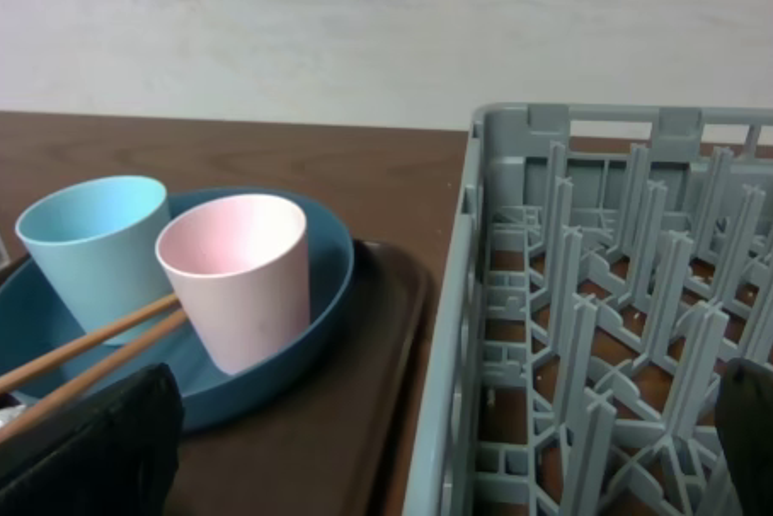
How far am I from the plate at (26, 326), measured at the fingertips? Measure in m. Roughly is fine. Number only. 0.32
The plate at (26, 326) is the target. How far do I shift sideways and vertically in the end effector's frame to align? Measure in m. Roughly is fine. left: 0.23, down: 0.12
